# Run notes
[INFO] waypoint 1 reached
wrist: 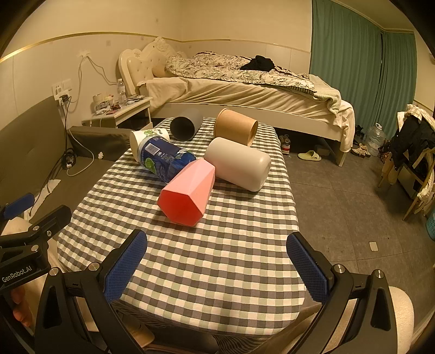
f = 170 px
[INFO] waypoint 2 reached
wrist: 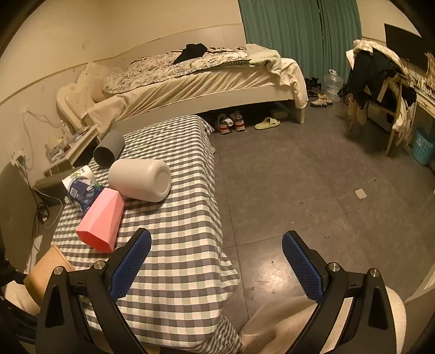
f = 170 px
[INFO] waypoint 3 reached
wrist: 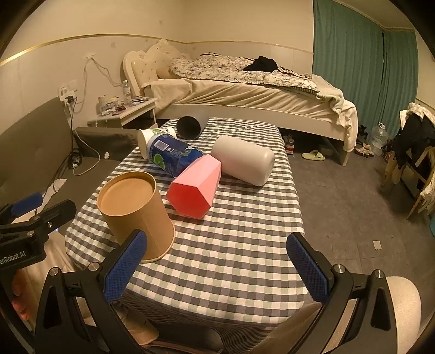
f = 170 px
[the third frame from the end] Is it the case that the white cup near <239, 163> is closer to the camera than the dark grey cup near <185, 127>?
yes
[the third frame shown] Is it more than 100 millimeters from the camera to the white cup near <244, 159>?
yes
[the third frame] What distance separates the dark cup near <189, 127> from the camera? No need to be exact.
436 millimeters
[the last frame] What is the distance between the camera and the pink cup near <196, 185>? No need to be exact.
211 millimeters
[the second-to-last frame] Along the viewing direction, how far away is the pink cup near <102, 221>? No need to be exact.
199 millimeters
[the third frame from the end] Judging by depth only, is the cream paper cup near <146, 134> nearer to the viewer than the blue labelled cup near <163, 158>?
no
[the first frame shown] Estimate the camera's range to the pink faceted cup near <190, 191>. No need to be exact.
204 millimeters
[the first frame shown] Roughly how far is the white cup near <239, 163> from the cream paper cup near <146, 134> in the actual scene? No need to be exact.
213 millimeters
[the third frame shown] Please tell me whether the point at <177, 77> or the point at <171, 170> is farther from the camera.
the point at <177, 77>
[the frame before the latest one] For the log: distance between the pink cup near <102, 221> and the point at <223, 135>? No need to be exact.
1294 millimeters
